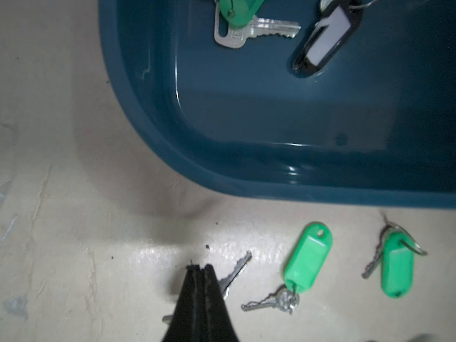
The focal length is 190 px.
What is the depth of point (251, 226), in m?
0.131
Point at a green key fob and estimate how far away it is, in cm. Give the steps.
Position in the image: (314, 245)
Edges: (291, 291), (324, 225)
Size in pixels = sqrt((324 - 291)^2 + (291 - 225)^2) = 74 px
Physical size: about 4.9 cm
Depth = focal length * physical size / size in pixels = 190 * 4.9 / 74 = 12.6 cm
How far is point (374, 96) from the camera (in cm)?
12.5
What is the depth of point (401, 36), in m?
0.122
